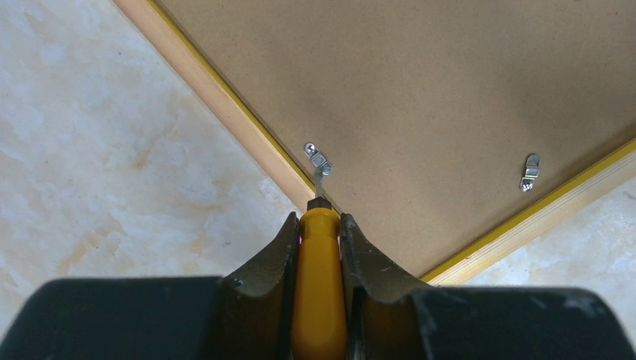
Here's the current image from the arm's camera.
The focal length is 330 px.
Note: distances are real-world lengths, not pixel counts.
Straight-line distance, point (523, 23) to point (111, 244): 12.2 inches.
In camera coordinates, point (111, 244) has a depth of 9.5 inches.
The camera depth at point (238, 184) is 8.8 inches.
Seen from the camera, point (523, 23) lies at a depth of 6.9 inches.
